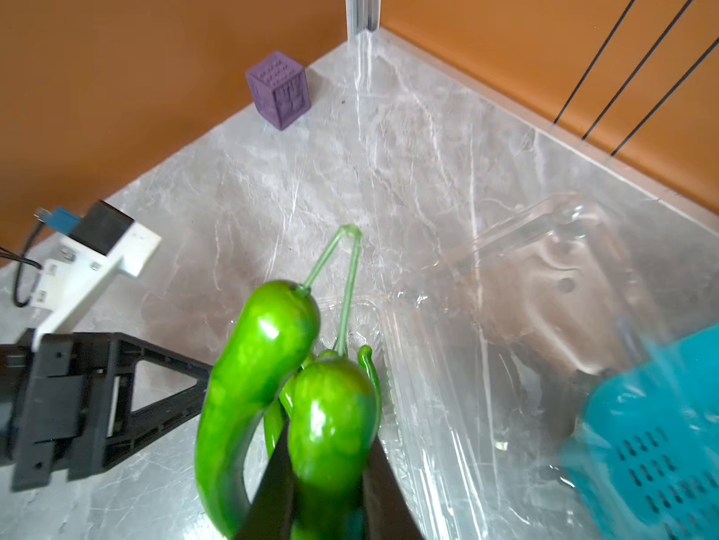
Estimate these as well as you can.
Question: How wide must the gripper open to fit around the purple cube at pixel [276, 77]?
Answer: Approximately 7.5 cm.

